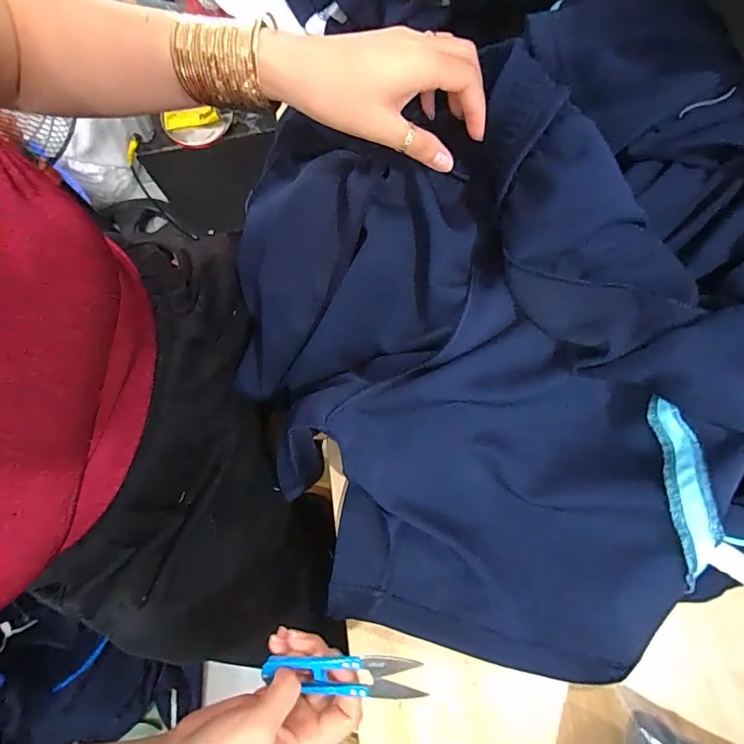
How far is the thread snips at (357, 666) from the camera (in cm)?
29.9
